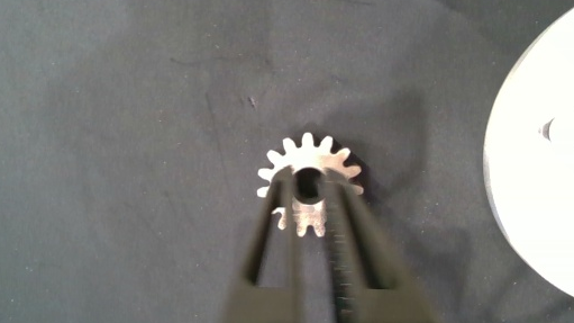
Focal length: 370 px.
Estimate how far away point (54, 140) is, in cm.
18.2
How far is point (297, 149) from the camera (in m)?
0.150
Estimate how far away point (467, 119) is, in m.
0.155
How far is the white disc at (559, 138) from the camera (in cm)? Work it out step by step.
Real size ≈ 10.8 cm
Edge pixels: (559, 19), (559, 287)
Size in the image = 287 - 19 = 268 px
Depth = focal length × real size / size in the image = 370 × 10.8 / 268 = 14.9 cm
